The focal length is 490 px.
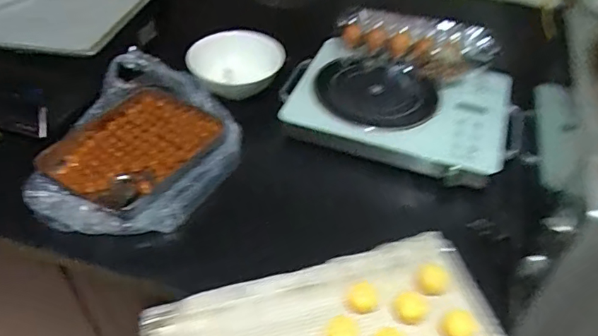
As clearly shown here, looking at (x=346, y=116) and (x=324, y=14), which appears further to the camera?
(x=324, y=14)

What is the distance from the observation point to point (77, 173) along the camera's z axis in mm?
787

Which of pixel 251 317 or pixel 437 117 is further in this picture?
pixel 437 117

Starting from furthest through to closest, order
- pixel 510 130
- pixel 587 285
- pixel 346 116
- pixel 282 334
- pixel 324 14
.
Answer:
pixel 324 14 > pixel 346 116 > pixel 510 130 > pixel 587 285 > pixel 282 334

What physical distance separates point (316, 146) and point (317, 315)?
396 mm

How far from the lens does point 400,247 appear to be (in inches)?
19.83

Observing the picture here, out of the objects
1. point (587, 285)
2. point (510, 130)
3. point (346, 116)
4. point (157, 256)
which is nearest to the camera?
point (587, 285)

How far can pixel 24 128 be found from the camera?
862 millimetres

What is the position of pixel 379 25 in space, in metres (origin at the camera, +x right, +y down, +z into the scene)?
(0.145, -0.259, 0.892)

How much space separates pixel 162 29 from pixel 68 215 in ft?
1.851

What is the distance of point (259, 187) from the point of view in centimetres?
78.5

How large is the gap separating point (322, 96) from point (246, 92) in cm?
14.1

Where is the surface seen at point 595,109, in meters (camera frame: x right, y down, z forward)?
(0.324, -0.064, 0.539)

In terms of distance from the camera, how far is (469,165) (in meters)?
0.755

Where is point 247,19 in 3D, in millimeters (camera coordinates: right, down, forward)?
(-129, -376, 1245)

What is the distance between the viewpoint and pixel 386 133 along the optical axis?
83.2cm

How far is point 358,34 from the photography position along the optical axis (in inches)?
35.91

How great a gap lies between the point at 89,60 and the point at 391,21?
0.522 metres

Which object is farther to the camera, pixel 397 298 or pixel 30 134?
pixel 30 134

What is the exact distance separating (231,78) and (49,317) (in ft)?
2.933

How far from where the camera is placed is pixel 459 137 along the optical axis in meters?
0.795

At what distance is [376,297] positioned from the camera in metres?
0.477

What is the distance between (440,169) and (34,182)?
62.7cm
